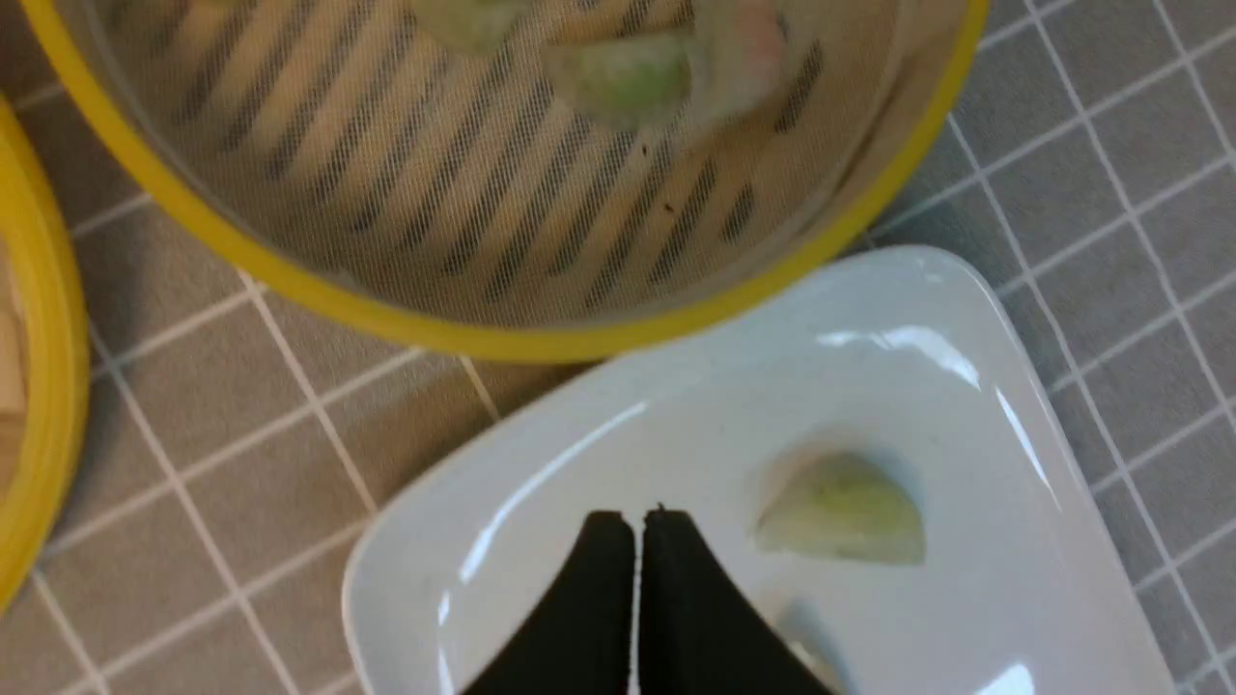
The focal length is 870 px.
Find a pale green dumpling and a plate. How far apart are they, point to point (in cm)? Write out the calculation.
Pale green dumpling: pixel (843, 514), depth ≈ 27.9 cm
Plate: pixel (873, 368), depth ≈ 29.8 cm
Gap in the image plane ≈ 4.9 cm
Depth gap = 29.8 - 27.9 = 1.9 cm
Total distance = sqrt(gap in the image plane^2 + depth gap^2) = sqrt(4.9^2 + 1.9^2) = 5.3 cm
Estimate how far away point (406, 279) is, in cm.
24.8
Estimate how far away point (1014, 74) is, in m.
0.318
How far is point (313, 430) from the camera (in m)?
0.275
